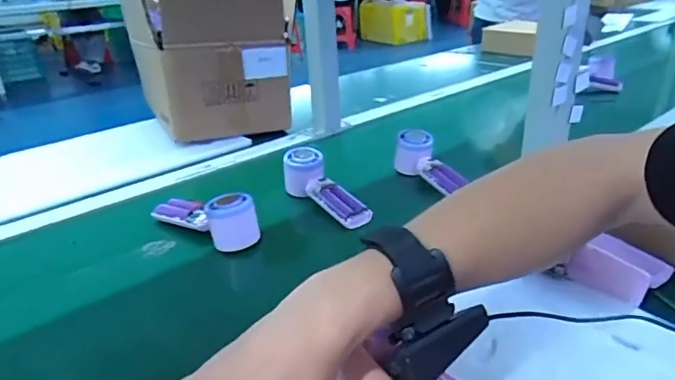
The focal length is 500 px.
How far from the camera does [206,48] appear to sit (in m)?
0.83

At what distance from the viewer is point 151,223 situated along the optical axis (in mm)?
672

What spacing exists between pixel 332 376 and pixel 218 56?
68.3 cm

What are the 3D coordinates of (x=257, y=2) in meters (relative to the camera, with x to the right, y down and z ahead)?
(-0.132, -0.311, 0.838)

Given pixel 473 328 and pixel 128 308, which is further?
pixel 128 308

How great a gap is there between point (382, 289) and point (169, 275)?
1.127 ft

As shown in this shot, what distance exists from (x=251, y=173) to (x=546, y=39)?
20.14 inches

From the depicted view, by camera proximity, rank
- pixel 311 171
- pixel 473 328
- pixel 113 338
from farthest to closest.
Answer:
1. pixel 311 171
2. pixel 113 338
3. pixel 473 328

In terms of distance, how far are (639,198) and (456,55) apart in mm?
1297

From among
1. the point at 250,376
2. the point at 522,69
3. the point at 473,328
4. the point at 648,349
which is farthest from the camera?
the point at 522,69

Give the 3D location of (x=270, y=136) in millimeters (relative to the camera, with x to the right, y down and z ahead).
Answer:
(-123, -98, 927)

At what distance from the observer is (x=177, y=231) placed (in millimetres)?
646

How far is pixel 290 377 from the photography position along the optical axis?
0.27 meters

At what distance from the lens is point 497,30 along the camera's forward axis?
1.49m

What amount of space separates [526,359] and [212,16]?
0.70m

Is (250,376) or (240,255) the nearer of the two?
(250,376)

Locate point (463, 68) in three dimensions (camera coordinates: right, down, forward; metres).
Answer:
(0.395, -0.378, 1.551)

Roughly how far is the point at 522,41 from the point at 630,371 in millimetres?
1298

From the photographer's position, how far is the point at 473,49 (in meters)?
1.58

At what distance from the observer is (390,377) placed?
0.30 m

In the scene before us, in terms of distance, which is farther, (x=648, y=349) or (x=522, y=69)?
(x=522, y=69)

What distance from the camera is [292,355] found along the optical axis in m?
0.27

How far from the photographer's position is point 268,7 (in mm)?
855
